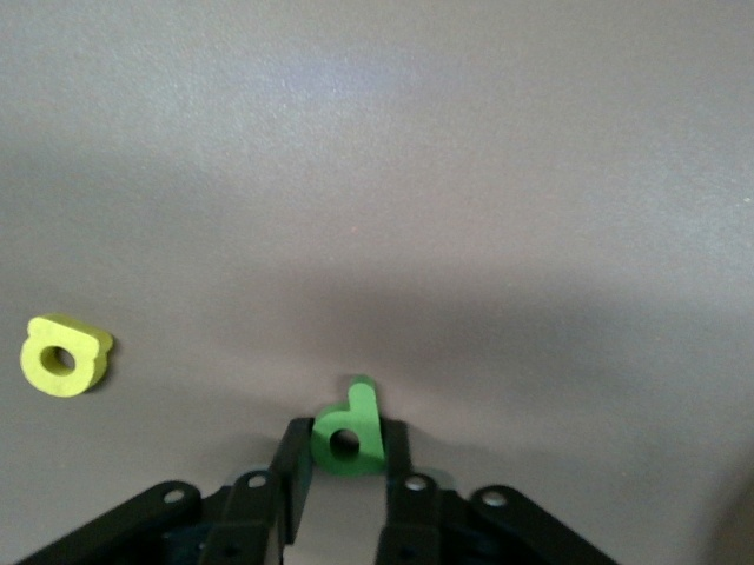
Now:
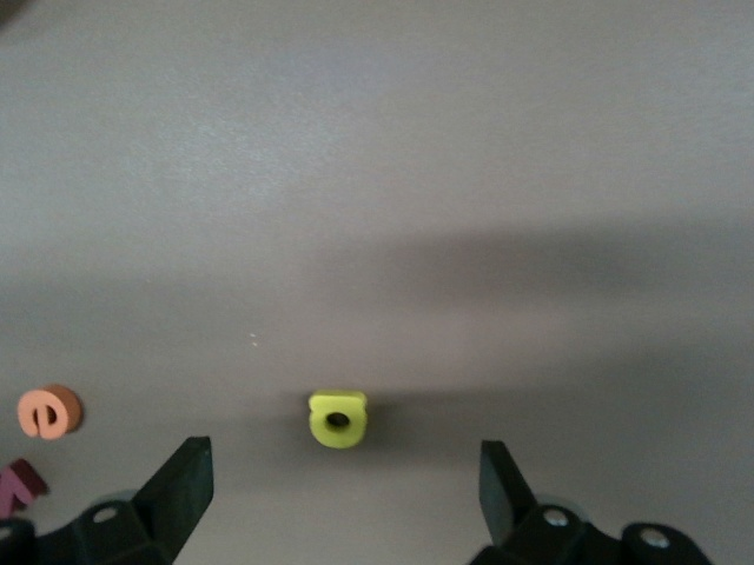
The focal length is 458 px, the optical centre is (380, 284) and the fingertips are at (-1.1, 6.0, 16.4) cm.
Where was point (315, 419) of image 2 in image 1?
[28, 348]
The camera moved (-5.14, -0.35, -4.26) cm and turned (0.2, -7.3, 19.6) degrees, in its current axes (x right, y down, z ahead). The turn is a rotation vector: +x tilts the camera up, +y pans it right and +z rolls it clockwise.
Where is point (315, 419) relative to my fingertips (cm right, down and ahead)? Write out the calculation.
Same point in image 1: (28, 348)
Lens distortion: small
With the camera's turn undone = (28, 348) rotated by (-0.2, 7.3, -19.6) degrees = (149, 441)
Disparity in x = 149 - 315 = -166 px
Pixels from centre = 149 - 380 = -231 px
Depth = (focal length * move right - pixels from centre * move ahead) / disparity = (458 * (-5.14) - (-231) * (-4.26)) / (-166) = (-2354.12 - 984.06) / (-166) = -3338.18 / (-166) = 20.1 cm
Right of the camera = (x - centre x) * depth / focal length = (315 - 380) * 20.1 / 458 = -2.9 cm
Down from the camera = (y - centre y) * depth / focal length = (419 - 284) * 20.1 / 458 = 5.9 cm
From the fingertips = (right, down, depth) - fingertips = (-2.9, 5.9, 20.1) - (-1.1, 6.0, 16.4) = (-1.8, -0.1, 3.7) cm
Would closing now pinch that exact spot? no
